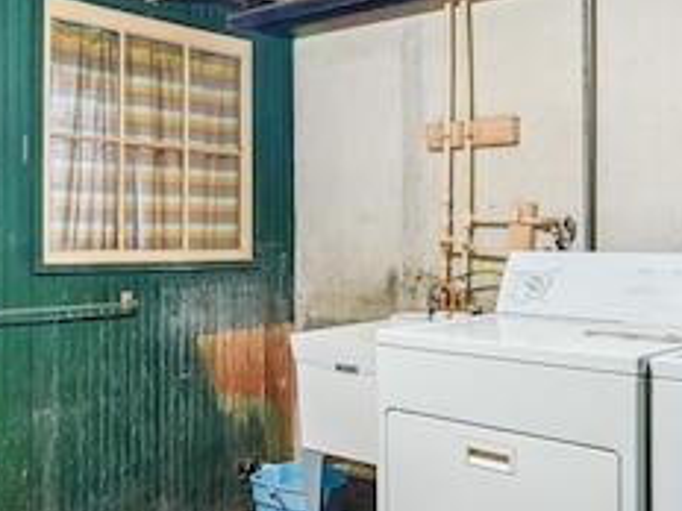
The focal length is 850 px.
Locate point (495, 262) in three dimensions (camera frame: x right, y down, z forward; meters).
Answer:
(0.60, 0.03, 3.21)

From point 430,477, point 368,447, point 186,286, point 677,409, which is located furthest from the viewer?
point 186,286

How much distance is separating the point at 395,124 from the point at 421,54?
310 millimetres

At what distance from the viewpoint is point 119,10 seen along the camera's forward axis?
3.36 m

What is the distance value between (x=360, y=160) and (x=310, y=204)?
0.37m

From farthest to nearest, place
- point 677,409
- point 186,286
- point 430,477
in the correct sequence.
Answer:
point 186,286 > point 430,477 > point 677,409

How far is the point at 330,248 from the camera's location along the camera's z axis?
3836 mm

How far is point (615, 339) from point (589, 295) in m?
0.50

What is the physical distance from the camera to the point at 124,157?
3408 millimetres

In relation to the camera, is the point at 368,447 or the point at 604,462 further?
the point at 368,447

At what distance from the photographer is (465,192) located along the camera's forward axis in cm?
329

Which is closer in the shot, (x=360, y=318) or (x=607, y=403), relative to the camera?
(x=607, y=403)

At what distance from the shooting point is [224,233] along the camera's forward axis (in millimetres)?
3764

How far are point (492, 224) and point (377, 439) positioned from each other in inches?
39.9

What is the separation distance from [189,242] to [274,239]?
446 millimetres

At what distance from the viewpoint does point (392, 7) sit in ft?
11.5

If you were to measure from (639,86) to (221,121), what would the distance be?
1786 mm

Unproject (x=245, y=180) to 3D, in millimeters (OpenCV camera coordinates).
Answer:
(-410, -334, 3814)

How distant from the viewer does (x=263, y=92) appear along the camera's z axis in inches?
152

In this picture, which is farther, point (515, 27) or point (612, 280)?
point (515, 27)

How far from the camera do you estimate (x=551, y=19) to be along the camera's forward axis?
9.90 ft

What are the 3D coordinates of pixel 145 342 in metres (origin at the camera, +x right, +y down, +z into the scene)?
(-0.77, 0.35, 3.49)

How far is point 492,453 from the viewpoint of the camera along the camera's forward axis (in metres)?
2.13
